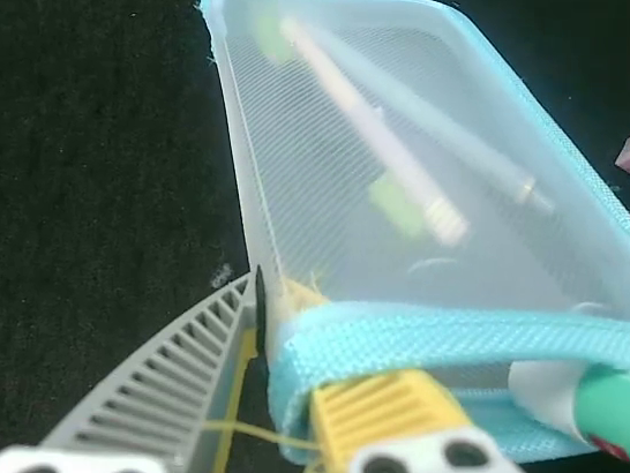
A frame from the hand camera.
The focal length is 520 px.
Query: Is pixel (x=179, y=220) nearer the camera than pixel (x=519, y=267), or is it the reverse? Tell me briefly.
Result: Pixel (x=519, y=267), it seems.
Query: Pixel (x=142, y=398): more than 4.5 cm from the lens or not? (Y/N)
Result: Y
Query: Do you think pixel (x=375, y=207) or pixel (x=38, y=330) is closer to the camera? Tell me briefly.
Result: Should be pixel (x=375, y=207).
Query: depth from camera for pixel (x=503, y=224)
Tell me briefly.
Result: I'd say 20.2 cm.
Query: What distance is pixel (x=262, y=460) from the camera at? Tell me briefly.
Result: It's about 22.6 cm away.
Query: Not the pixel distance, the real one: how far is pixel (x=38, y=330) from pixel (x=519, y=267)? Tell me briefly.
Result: Straight line: 20.2 cm.
